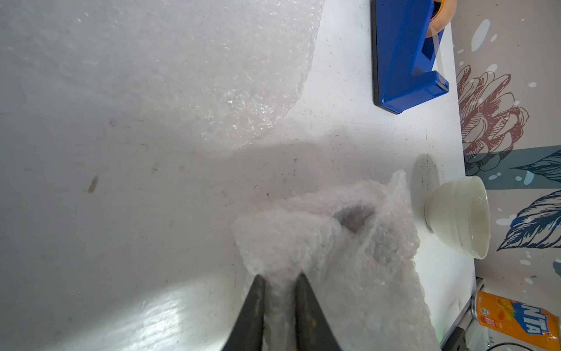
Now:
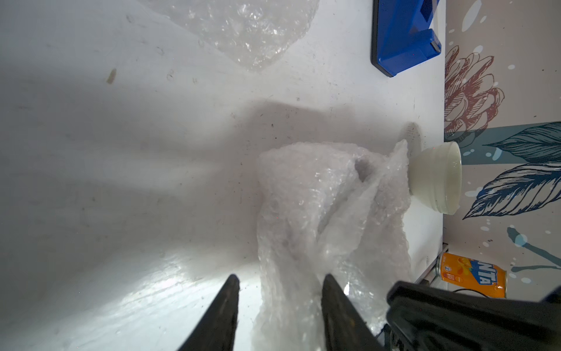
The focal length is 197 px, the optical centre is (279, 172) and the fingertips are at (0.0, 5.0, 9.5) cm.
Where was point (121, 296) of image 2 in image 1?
out of view
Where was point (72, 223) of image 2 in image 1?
out of view
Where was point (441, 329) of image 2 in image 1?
out of view
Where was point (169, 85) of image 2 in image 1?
[153, 179]
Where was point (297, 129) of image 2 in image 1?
[295, 191]
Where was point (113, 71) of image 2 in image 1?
[95, 179]
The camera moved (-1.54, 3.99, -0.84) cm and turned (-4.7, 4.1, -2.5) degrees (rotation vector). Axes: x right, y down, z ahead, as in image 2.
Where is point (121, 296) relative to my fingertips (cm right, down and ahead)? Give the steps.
Match in image 1: out of view, so can't triangulate
Depth ≈ 10.7 cm
Right of the camera ≈ -8.6 cm
Down from the camera ≈ 6.4 cm
From the fingertips = (right, down, depth) − fingertips = (-8.6, 6.4, 10.7) − (0.0, 5.0, 9.5) = (-8.6, 1.4, 1.2) cm
Between the fingers? no
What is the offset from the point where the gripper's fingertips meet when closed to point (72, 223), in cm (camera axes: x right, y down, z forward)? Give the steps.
Match in image 1: out of view, so can't triangulate
Depth ≈ 9.4 cm
Right of the camera ≈ -9.9 cm
Down from the camera ≈ 2.3 cm
From the fingertips = (right, down, depth) − fingertips = (-9.9, 2.3, 9.4) − (0.0, 5.0, 9.5) = (-9.9, -2.7, -0.1) cm
Between the fingers? no
